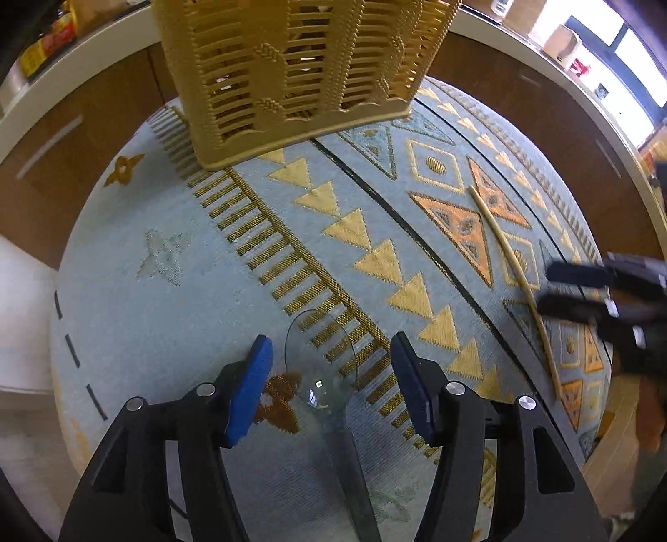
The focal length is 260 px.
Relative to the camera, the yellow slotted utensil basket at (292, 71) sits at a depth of 11 cm.
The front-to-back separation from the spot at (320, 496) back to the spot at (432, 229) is 6 cm.
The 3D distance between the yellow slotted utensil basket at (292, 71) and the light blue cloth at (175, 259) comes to 13 cm.
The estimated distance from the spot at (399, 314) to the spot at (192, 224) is 13 cm.
